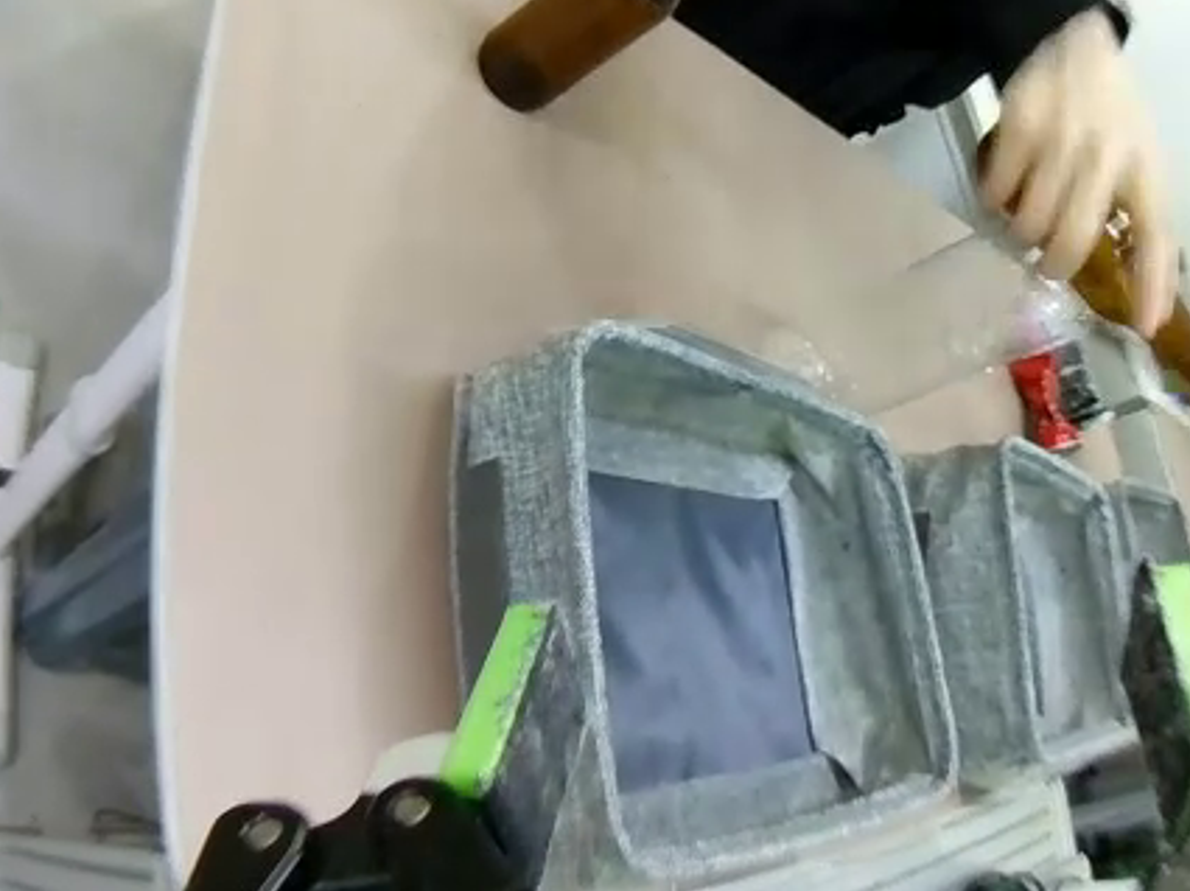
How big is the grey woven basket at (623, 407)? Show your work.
Actual span ~ 22.7 cm
Opposite edges: (629, 325), (745, 868)
Span in pixels = sqrt((745 - 629)**2 + (868 - 325)**2) = 555 px
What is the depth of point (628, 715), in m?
0.45
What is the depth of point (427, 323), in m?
0.46
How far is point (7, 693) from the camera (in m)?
0.87
